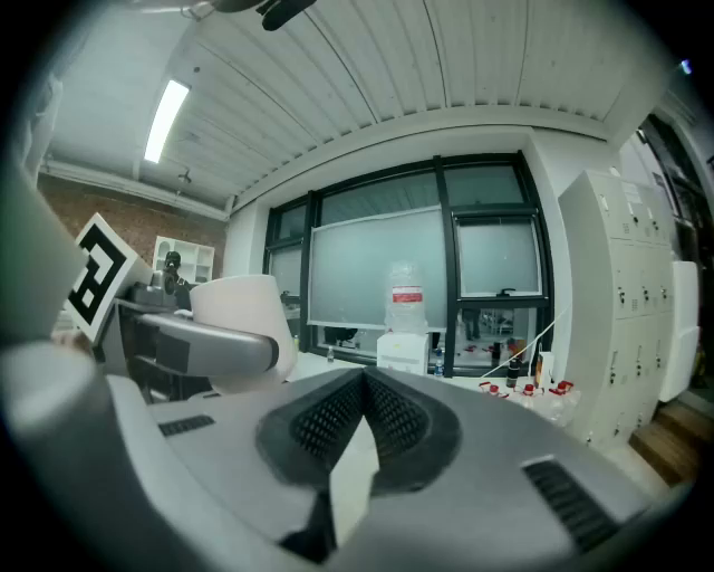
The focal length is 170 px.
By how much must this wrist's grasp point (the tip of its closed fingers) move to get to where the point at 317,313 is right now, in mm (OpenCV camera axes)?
(-535, 302, 1924)

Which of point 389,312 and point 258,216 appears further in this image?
point 258,216

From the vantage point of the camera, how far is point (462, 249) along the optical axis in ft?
4.511

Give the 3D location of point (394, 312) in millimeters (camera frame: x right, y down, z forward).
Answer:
(205, 171, 1028)

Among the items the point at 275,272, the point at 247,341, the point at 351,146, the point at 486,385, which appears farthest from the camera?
the point at 275,272

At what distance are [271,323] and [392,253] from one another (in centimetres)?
162.8

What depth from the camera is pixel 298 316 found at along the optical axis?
2167 mm

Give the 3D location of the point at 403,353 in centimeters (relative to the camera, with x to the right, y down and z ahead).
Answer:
(24.8, 40.7, 94.0)

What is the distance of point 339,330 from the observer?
196.4cm

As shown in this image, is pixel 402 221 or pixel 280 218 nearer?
pixel 402 221

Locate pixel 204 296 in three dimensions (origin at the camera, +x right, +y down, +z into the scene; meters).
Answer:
(-0.117, 0.009, 0.099)

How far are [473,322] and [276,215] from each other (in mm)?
3216

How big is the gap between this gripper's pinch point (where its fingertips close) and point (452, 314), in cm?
145.6

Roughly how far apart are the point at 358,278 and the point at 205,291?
5.619ft

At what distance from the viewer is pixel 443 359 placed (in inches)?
57.05

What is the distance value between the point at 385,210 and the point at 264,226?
1.982 m

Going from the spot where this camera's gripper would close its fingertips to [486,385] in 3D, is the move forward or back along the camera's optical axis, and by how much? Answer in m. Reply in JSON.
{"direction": "forward", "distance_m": 0.789}

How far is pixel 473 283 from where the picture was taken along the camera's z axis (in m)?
1.322

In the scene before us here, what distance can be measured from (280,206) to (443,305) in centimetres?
279.4

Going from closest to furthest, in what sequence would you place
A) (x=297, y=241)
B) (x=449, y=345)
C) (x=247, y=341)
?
(x=247, y=341) → (x=449, y=345) → (x=297, y=241)

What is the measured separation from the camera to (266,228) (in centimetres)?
250.4

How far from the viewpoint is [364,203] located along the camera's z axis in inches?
75.84

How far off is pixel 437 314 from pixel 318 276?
55.87 inches

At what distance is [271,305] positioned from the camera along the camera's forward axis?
12.8cm

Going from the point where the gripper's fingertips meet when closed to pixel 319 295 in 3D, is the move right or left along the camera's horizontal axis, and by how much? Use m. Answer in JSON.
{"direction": "left", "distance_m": 0.504}

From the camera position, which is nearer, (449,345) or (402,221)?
(449,345)

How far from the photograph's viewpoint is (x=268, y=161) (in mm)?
1811
